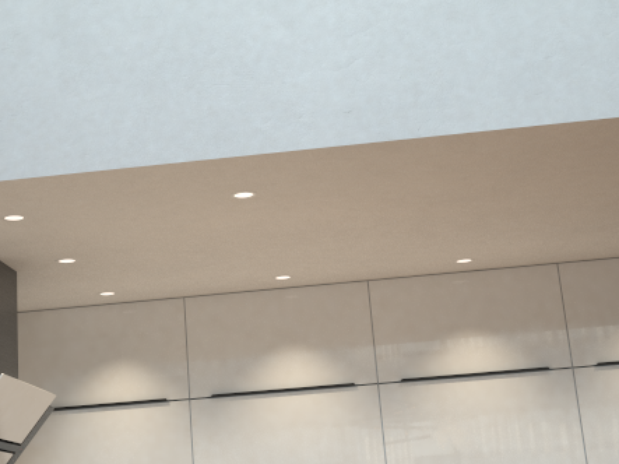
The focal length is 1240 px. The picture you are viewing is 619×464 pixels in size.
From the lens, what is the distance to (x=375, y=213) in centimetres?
458

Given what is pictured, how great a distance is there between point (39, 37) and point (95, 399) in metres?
2.30

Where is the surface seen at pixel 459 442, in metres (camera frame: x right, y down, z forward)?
(0.65, 0.92, 5.57)

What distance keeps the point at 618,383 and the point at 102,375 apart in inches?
91.2

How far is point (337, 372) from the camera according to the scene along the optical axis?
5.68 metres

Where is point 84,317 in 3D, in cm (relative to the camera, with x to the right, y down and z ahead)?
(-106, 40, 582)

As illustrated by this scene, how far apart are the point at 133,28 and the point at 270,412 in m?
2.33

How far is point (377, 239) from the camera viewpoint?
4.99m

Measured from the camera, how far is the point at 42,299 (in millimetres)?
5619

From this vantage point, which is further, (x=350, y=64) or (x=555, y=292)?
(x=555, y=292)

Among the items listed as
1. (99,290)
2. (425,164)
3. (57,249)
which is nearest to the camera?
(425,164)

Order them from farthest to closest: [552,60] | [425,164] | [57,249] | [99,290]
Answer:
[99,290], [57,249], [425,164], [552,60]

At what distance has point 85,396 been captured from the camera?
574cm

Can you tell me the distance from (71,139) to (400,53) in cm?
105

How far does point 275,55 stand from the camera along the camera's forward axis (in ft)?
12.6

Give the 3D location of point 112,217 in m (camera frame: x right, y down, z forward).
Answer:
(-0.69, -0.05, 4.33)

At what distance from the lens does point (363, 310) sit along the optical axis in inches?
226

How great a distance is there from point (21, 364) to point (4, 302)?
1.03 metres

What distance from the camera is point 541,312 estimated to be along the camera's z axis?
223 inches

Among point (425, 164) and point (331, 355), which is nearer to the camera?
point (425, 164)

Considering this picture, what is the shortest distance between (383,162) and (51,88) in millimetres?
1082

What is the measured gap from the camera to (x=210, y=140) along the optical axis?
12.4 ft
